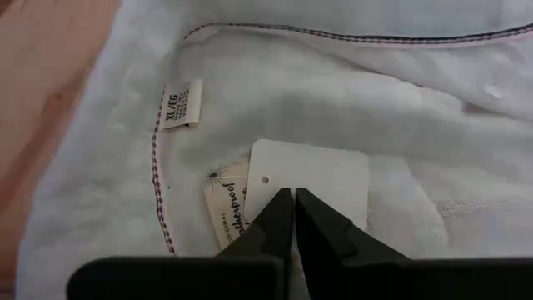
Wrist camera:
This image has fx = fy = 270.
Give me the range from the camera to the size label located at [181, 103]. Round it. It's 11 cm away.
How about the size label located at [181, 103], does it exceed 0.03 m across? no
